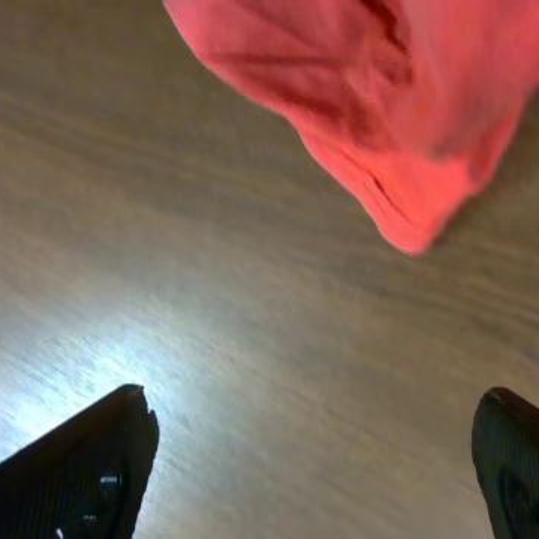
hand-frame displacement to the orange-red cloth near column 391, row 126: right by 3.1 cm; up by 4.2 cm; forward by 13.0 cm
